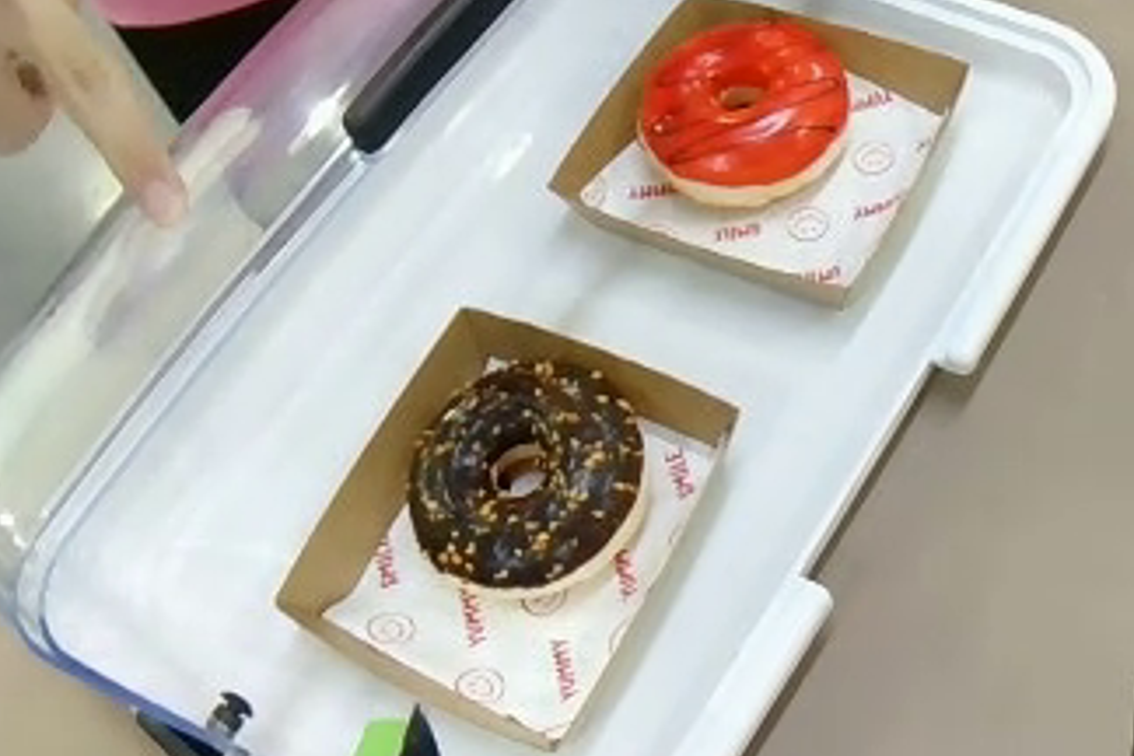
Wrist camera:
> Would pushing the chocolate donut at pixel (x=526, y=484) to the left, as seen from the camera, move it toward the red-glazed donut at pixel (x=743, y=110)?
no
> Which way in the image would the red-glazed donut at pixel (x=743, y=110) need to slide to cover the chocolate donut at pixel (x=526, y=484), left or right?
left
> Would panning the wrist camera slightly right bring the white display tray at pixel (x=162, y=558) nearer the image centre?
no
